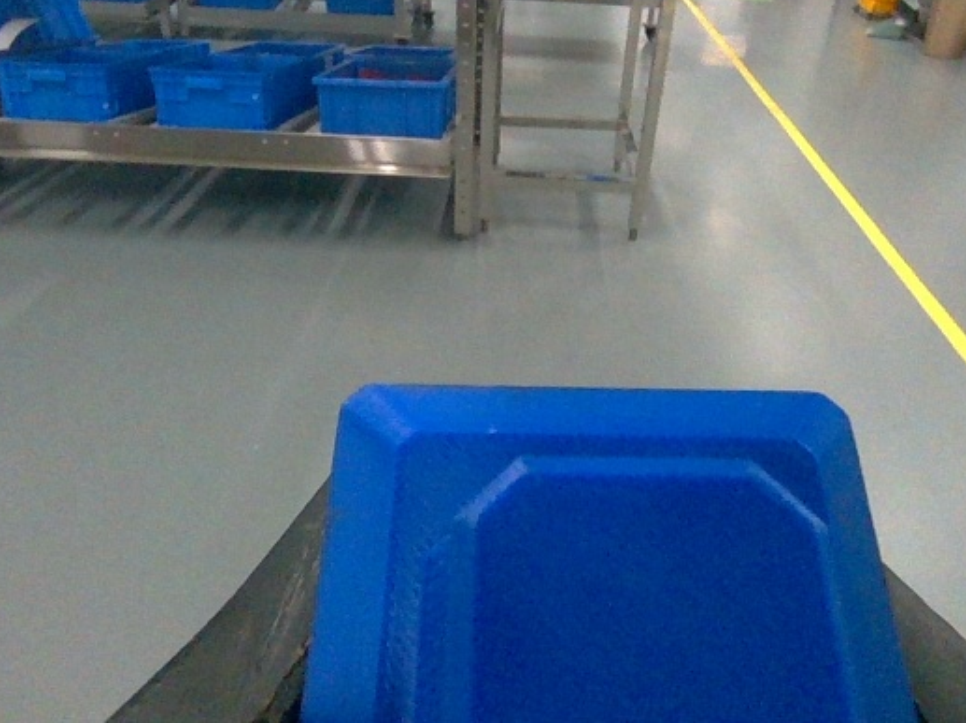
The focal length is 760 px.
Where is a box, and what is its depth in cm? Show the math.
Location: (374, 96)
Edge pixels: (318, 97), (453, 97)
Apparent size = 453 - 318 = 135 px
Actual size ~ 36.3 cm
Depth = focal length * actual size / apparent size = 760 * 36.3 / 135 = 204.4 cm
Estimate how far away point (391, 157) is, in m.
2.08
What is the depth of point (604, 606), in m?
0.06
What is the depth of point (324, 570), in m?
0.06
